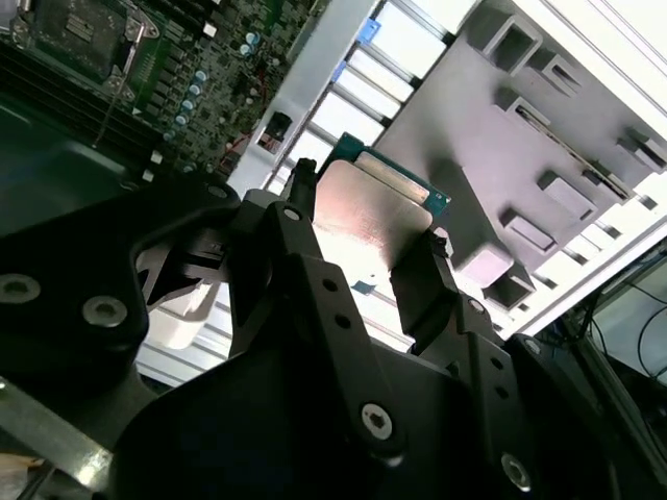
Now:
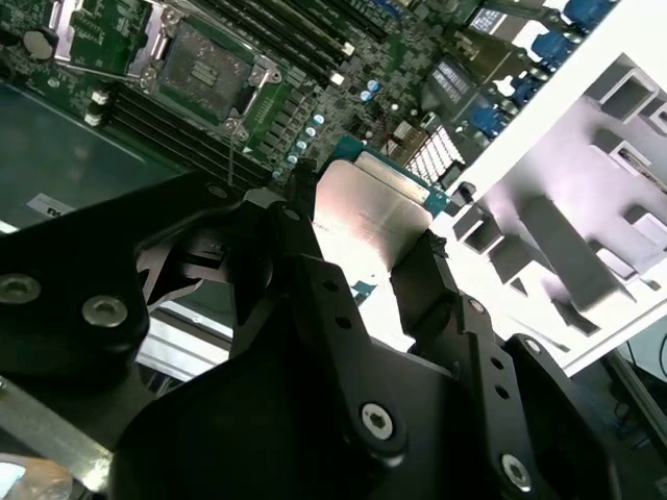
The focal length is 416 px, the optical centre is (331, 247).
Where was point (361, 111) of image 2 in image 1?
[246, 69]
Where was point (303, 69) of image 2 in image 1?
[180, 22]
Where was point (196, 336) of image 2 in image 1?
hidden
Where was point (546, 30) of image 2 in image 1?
out of view
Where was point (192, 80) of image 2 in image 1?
[68, 35]
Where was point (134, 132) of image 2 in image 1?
[17, 92]
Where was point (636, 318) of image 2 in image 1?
[561, 296]
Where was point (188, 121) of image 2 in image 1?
[71, 80]
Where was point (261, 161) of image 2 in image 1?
[152, 124]
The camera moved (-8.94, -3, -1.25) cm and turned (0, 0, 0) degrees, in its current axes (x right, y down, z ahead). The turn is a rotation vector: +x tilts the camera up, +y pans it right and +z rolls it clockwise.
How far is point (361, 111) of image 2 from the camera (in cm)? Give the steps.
Same point in image 1: (246, 69)
Lens distortion: small
Without the rotation = (246, 69) rotated by (0, 0, 0) degrees = (246, 69)
Disparity in x = 246 - 361 = -115 px
Pixels from centre = 246 - 331 = -85 px
Depth = (focal length * move right - pixels from centre * move ahead) / disparity = (416 * (-8.94) - (-85) * (-1.25)) / (-115) = (-3719.04 - 106.25) / (-115) = -3825.29 / (-115) = 33.3 cm
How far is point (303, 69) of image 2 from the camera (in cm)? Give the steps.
Same point in image 1: (180, 22)
Lens distortion: small
Without the rotation = (180, 22) rotated by (0, 0, 0) degrees = (180, 22)
Disparity in x = 180 - 303 = -123 px
Pixels from centre = 180 - 331 = -151 px
Depth = (focal length * move right - pixels from centre * move ahead) / disparity = (416 * (-8.94) - (-151) * (-1.25)) / (-123) = (-3719.04 - 188.75) / (-123) = -3907.79 / (-123) = 31.8 cm
